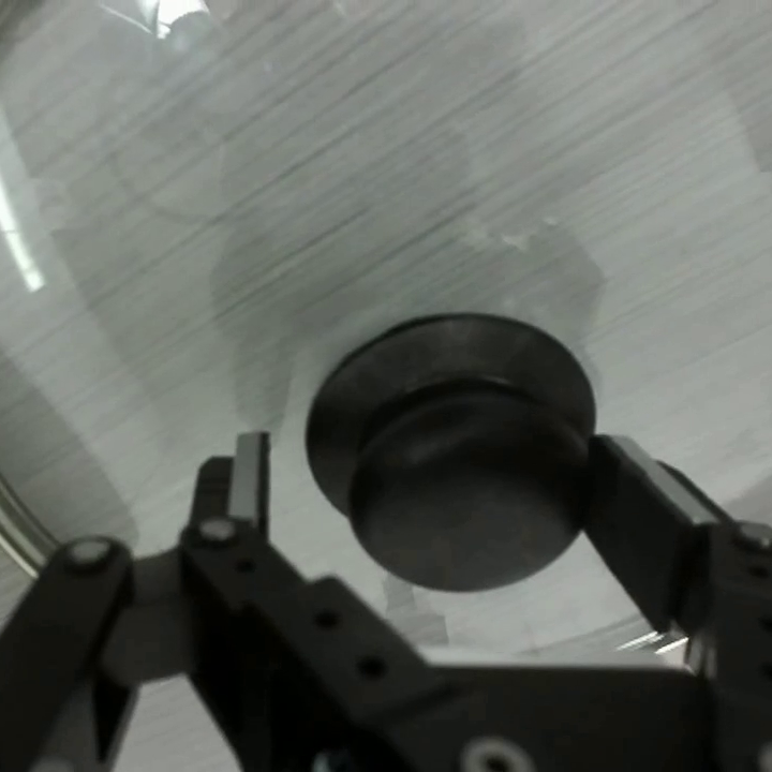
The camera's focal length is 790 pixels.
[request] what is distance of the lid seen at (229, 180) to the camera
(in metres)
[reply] 0.171 metres.
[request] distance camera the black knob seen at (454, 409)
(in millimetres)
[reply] 160 millimetres from the camera.
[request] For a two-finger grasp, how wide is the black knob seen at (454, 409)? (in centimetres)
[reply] About 6.3 centimetres.
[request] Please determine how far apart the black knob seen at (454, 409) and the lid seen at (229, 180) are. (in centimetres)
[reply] My estimate is 6.9 centimetres.
